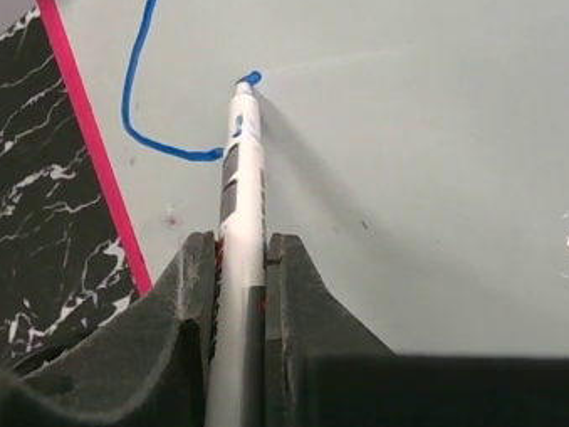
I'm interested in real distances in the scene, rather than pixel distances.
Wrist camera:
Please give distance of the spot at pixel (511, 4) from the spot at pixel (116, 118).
118 millimeters.

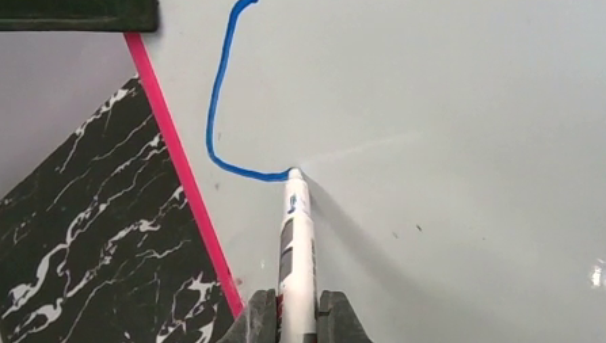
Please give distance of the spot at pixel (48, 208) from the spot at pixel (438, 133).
440 millimeters.

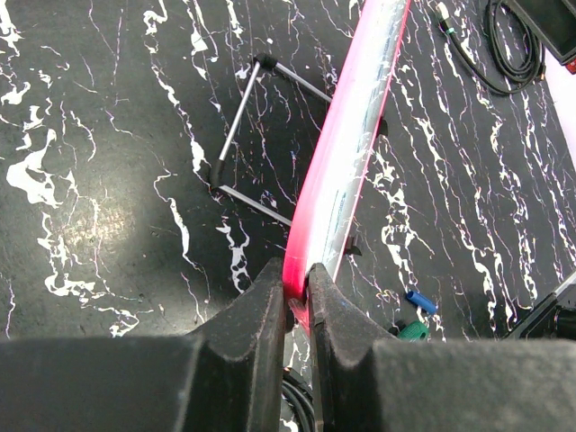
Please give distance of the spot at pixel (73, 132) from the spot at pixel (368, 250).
302 millimeters.

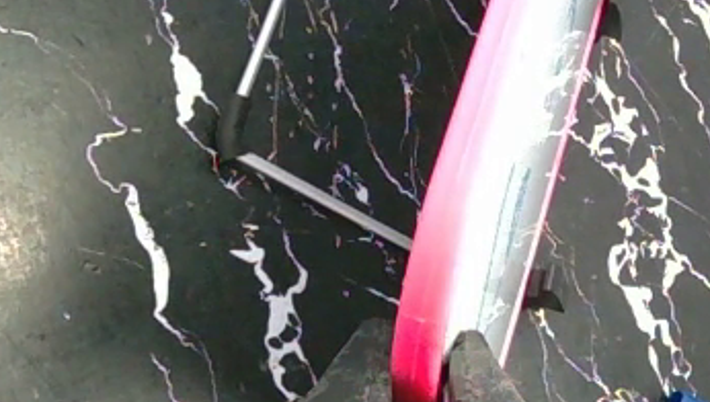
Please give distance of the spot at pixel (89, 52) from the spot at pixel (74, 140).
34 millimeters.

